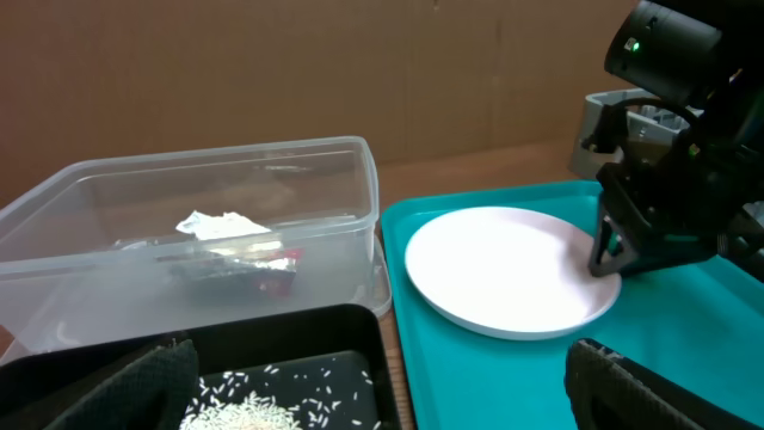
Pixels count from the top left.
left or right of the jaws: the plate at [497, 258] right
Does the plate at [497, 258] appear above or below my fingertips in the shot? above
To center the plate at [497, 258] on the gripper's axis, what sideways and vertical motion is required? right 11.3 cm; down 13.5 cm
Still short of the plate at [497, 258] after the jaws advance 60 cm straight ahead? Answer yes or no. no
